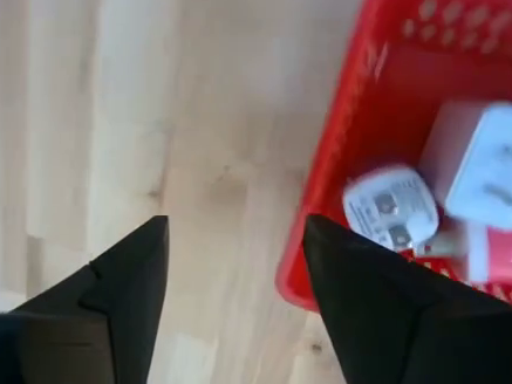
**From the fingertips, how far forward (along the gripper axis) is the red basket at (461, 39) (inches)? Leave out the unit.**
2.0

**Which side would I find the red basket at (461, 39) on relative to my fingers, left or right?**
right

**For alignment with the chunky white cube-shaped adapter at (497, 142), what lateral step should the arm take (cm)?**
right: 7.7

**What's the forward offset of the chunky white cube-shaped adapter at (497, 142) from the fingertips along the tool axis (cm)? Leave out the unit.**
1.5

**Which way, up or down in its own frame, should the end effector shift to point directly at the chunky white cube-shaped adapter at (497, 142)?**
up

